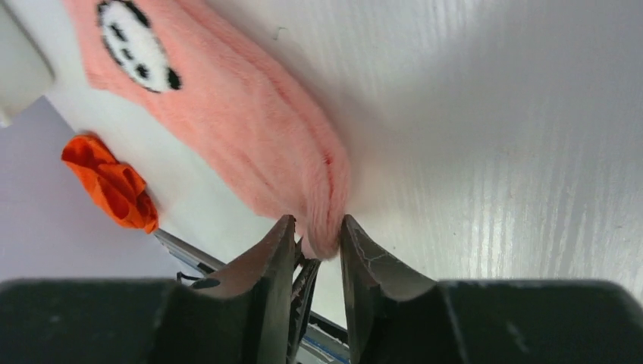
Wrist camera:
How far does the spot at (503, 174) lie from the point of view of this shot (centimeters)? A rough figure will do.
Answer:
Around 12 cm
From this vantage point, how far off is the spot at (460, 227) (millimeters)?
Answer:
Around 155 mm
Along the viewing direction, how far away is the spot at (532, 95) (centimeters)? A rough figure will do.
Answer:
Around 10 cm
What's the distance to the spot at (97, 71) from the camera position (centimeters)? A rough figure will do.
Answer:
Around 24 cm
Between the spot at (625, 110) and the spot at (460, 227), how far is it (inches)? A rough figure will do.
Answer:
Around 3 in
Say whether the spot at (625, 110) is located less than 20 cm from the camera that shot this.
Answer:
Yes
